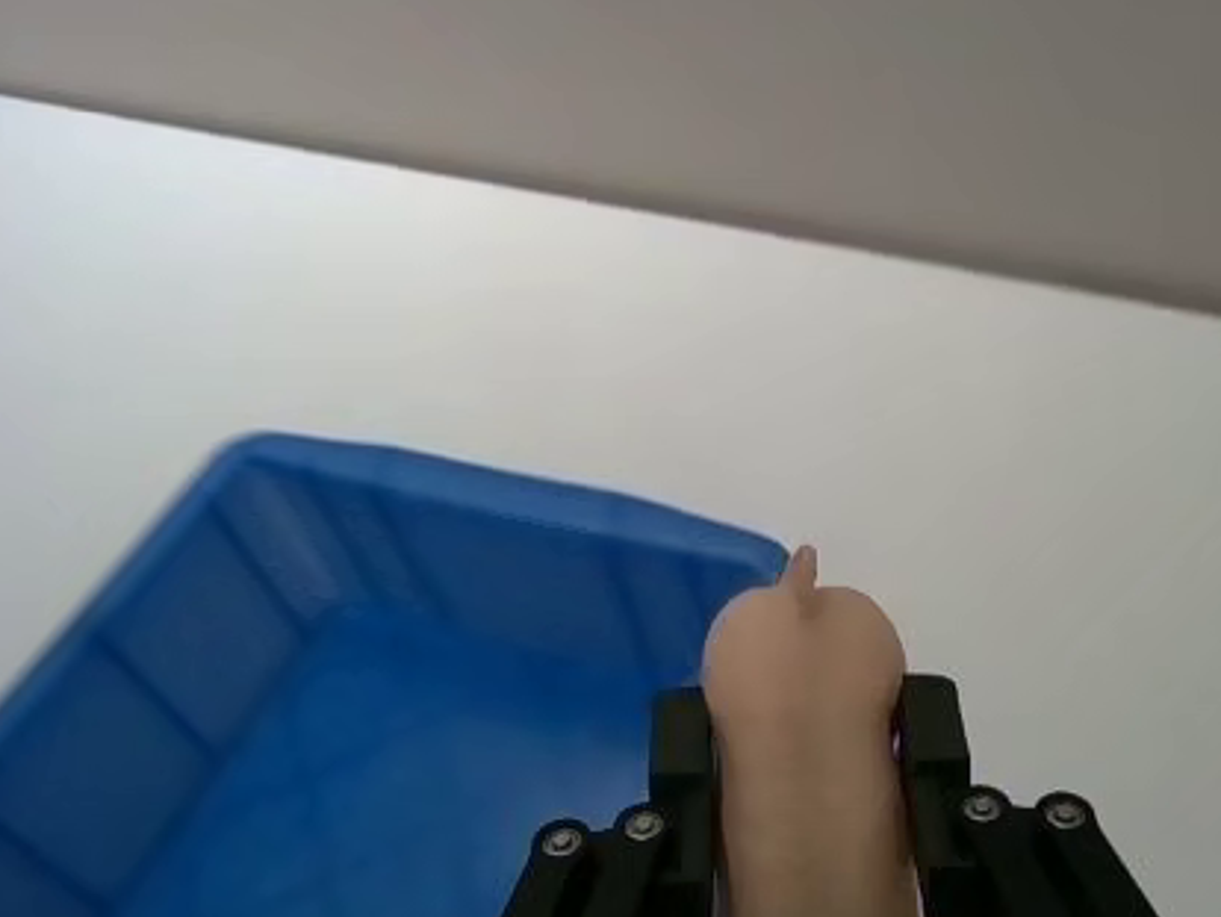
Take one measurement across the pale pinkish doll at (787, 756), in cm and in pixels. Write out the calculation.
Physical size ~ 2.4 cm
Edge pixels: (719, 761), (893, 750)
Size in the image = sqrt((893 - 719)**2 + (761 - 750)**2) = 174 px
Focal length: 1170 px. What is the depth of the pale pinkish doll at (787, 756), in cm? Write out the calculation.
Depth = focal length * physical size / size in the image = 1170 * 2.4 / 174 = 16.1 cm
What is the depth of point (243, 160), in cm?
56.6
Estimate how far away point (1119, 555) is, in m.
0.363
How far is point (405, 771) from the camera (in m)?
0.331
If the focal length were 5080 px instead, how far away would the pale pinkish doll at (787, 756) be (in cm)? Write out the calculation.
Depth = focal length * physical size / size in the image = 5080 * 2.4 / 174 = 70.1 cm
